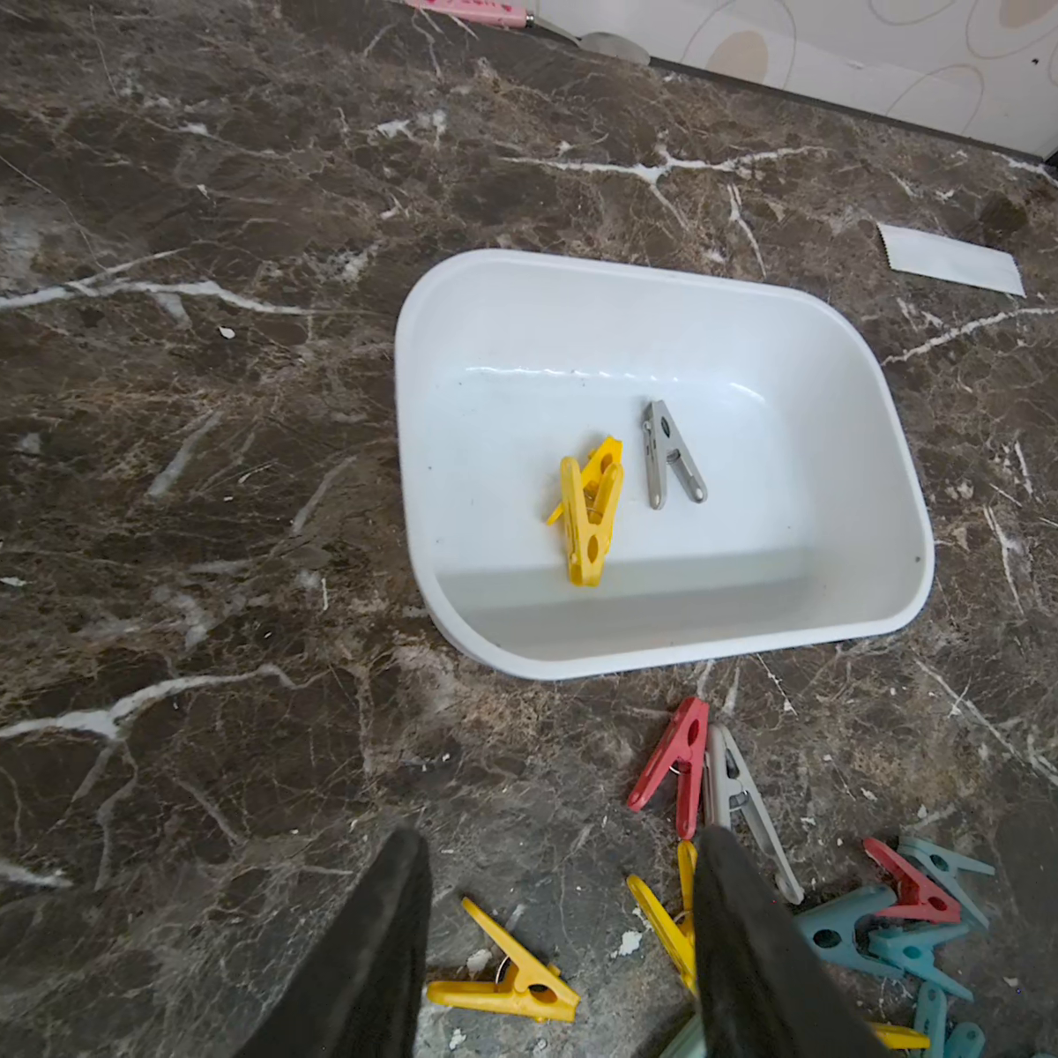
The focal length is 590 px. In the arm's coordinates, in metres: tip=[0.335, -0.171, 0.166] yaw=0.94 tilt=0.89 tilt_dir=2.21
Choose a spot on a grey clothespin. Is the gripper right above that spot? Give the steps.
Grey clothespin: pixel (734, 799)
Where the gripper would land: (421, 812)
Gap right in the image ≈ 0.139 m
Gap up in the image ≈ 0.003 m
Image right, in the arm's axes = (cos(yaw), sin(yaw)) = (cos(0.94), sin(0.94)) = (0.590, 0.808)
Image up, in the arm's axes = (-sin(yaw), cos(yaw)) = (-0.808, 0.590)
Move = gap right * image right + gap up * image up = 0.139 * (0.590, 0.808) + 0.003 * (-0.808, 0.590) = (0.080, 0.114) m
New position = tip + move = (0.335, -0.171) + (0.080, 0.114) = (0.415, -0.057) m
Distance to move = sqrt(0.080^2 + 0.114^2) = 0.139 m
Lined up (within 0.02 m)? 0.139 >= 0.02, so no
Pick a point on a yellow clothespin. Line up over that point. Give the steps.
Yellow clothespin: pixel (528, 994)
Where the gripper would land: (421, 812)
Gap right in the image ≈ 0.042 m
Gap up in the image ≈ -0.057 m
Image right, in the arm's axes = (cos(yaw), sin(yaw)) = (cos(0.94), sin(0.94)) = (0.590, 0.808)
Image up, in the arm's axes = (-sin(yaw), cos(yaw)) = (-0.808, 0.590)
Move = gap right * image right + gap up * image up = 0.042 * (0.590, 0.808) + (-0.057) * (-0.808, 0.590) = (0.071, 0.000) m
New position = tip + move = (0.335, -0.171) + (0.071, 0.000) = (0.406, -0.171) m
Distance to move = sqrt(0.071^2 + 0.000^2) = 0.071 m
Lined up before moving (within 0.02 m)? 0.071 >= 0.02, so no
